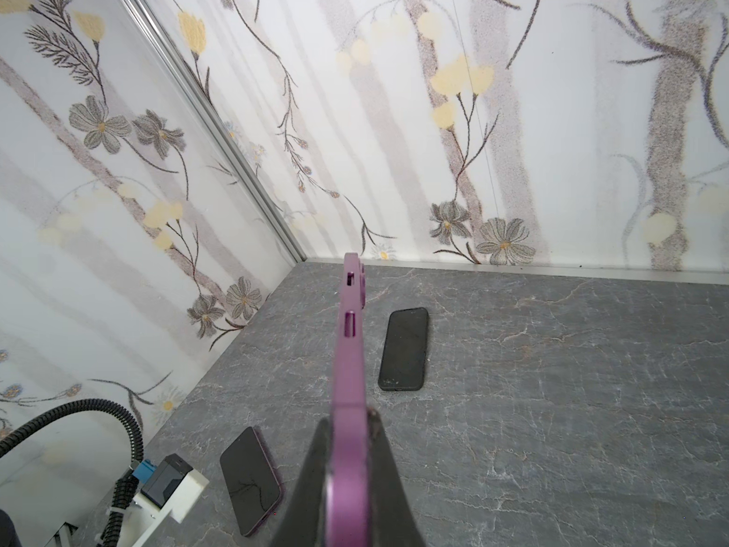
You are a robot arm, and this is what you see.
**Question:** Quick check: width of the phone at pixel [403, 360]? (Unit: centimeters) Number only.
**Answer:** 7

